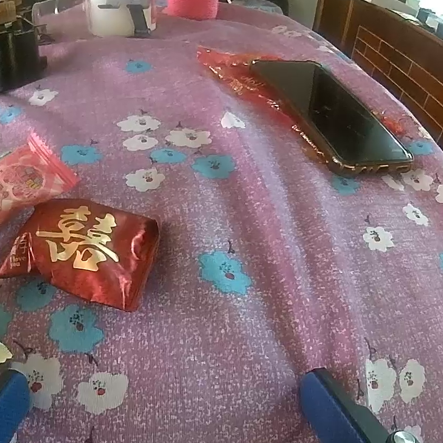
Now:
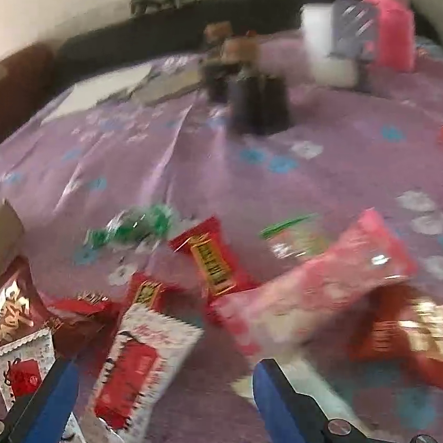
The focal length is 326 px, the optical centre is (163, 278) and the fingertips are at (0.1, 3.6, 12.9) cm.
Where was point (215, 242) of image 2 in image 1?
out of view
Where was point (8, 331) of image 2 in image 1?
out of view
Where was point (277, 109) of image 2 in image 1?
[27, 64]
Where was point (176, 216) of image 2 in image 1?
out of view
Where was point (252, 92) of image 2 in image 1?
[2, 51]
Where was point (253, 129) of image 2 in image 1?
[2, 87]
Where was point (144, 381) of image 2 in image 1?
out of view
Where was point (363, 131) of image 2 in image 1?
[111, 69]
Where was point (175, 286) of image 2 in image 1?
out of view
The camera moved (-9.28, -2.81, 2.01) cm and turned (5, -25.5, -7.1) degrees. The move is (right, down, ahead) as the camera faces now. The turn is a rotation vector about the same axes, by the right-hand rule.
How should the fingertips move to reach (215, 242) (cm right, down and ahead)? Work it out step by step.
Same point in image 1: out of view, so can't triangulate
Estimated depth ≈ 18.3 cm
Right of the camera = (x - centre x) × depth / focal length = (215 - 163) × 18.3 / 326 = 2.9 cm
Down from the camera = (y - centre y) × depth / focal length = (242 - 278) × 18.3 / 326 = -2.0 cm
Offset = (right, down, depth) - fingertips = (2.9, -2.0, 18.3) - (0.1, 3.6, 12.9) = (2.8, -5.6, 5.4) cm
Would the fingertips close on that exact spot? no
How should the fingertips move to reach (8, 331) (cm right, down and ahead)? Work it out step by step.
Same point in image 1: out of view, so can't triangulate
Estimated depth ≈ 16.3 cm
Right of the camera ≈ -8.5 cm
Down from the camera ≈ 2.9 cm
Offset = (right, down, depth) - fingertips = (-8.5, 2.9, 16.3) - (0.1, 3.6, 12.9) = (-8.6, -0.7, 3.4) cm
Would the fingertips close on that exact spot? no
